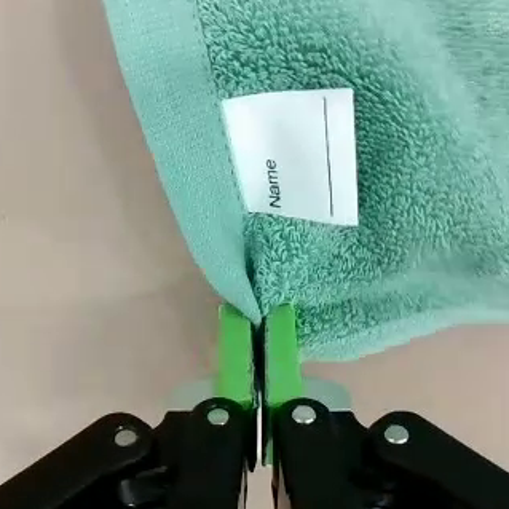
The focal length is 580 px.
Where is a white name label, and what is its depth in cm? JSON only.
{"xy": [291, 157], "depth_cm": 13.5}
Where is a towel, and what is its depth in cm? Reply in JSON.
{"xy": [441, 48], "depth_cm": 13.8}
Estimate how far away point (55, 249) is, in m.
0.165
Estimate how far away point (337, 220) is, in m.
0.140
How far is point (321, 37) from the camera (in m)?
0.128
